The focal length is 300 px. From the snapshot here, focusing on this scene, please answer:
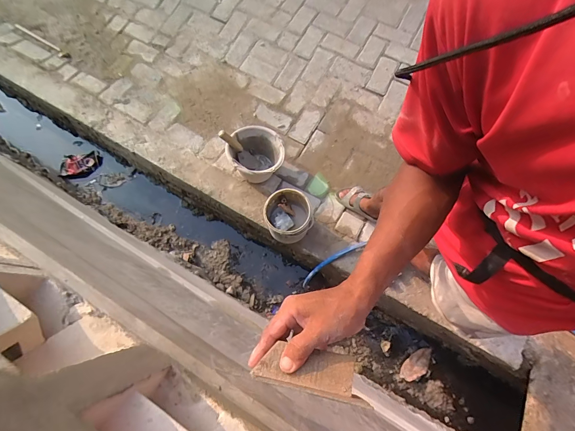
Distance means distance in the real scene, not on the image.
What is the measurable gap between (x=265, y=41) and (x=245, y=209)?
84.2cm

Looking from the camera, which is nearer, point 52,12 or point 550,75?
point 550,75

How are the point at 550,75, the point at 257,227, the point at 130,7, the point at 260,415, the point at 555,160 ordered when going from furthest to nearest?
the point at 130,7, the point at 257,227, the point at 260,415, the point at 555,160, the point at 550,75

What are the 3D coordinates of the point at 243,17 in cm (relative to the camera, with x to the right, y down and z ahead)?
(-21.5, -96.6, 146.8)

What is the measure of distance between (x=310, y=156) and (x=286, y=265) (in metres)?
0.565

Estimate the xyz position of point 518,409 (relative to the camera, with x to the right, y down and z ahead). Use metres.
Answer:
(0.996, 0.840, 1.303)

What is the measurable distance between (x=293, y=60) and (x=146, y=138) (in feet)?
2.579

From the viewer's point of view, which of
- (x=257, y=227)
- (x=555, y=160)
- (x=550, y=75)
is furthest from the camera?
(x=257, y=227)

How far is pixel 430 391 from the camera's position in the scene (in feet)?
4.406

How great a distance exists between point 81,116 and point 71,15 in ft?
1.845

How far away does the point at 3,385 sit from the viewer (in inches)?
7.43

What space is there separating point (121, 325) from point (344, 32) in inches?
62.05

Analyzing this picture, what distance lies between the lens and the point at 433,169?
14.92 inches

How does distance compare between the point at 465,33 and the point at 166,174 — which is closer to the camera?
the point at 465,33

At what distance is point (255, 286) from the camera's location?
1513 millimetres

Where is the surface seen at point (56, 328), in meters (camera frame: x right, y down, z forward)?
(-0.276, 0.135, 0.359)

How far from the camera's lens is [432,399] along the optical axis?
1329mm

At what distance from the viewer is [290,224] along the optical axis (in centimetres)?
115.5

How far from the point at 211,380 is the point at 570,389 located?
1.260 metres

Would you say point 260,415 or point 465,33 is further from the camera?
point 260,415

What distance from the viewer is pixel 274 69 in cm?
145.3

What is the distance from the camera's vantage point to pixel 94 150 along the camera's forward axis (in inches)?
65.07

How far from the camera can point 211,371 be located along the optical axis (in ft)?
1.236
